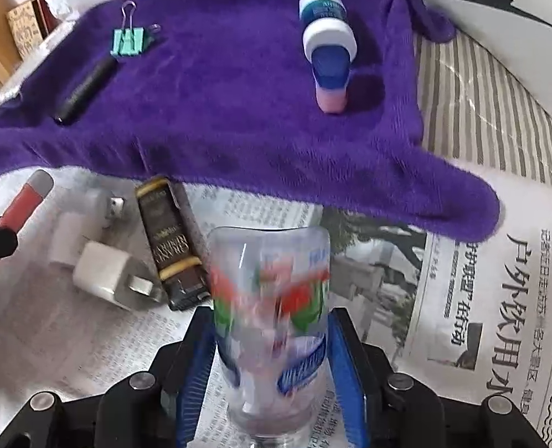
**Question:** Measure how much further back the spot at pixel column 296, row 71 is relative to the spot at pixel column 334, row 266.
a: 2.5 in
b: 1.2 in
c: 5.2 in
d: 10.9 in
**Answer:** a: 2.5 in

**Question:** Quick one: depth of the blurred candy bottle at column 270, row 319?
a: 7.3 in
b: 26.8 in
c: 3.8 in
d: 14.0 in
**Answer:** c: 3.8 in

**Question:** Which one is more in the foreground, the spot at pixel column 33, row 114 or the spot at pixel column 133, row 225?
a: the spot at pixel column 33, row 114
b: the spot at pixel column 133, row 225
**Answer:** b: the spot at pixel column 133, row 225

**Question:** closest to cam between the spot at pixel column 364, row 19 and the spot at pixel column 193, row 260?
a: the spot at pixel column 193, row 260
b: the spot at pixel column 364, row 19
**Answer:** a: the spot at pixel column 193, row 260

**Question:** Estimate depth: the spot at pixel column 361, row 409.
a: 2.7 in
b: 4.0 in
**Answer:** a: 2.7 in

